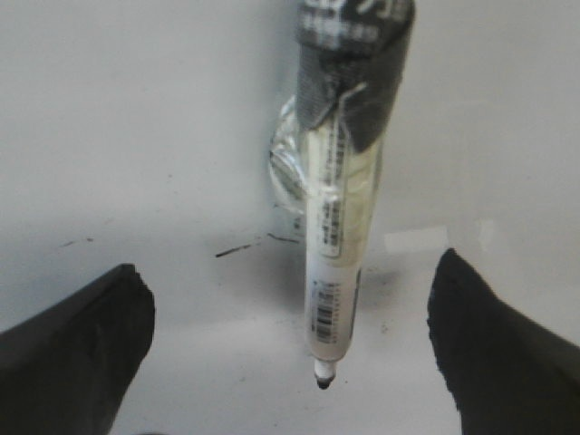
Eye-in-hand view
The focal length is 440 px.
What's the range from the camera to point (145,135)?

11.8 cm

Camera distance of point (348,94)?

8.5 cm

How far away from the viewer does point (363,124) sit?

8.9 cm

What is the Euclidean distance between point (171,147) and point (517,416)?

9.8 cm

